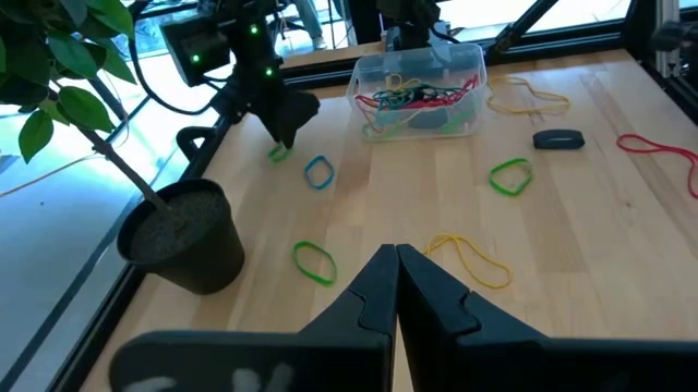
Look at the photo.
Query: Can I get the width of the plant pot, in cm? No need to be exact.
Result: About 13 cm.
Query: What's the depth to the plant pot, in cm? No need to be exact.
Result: About 37 cm.
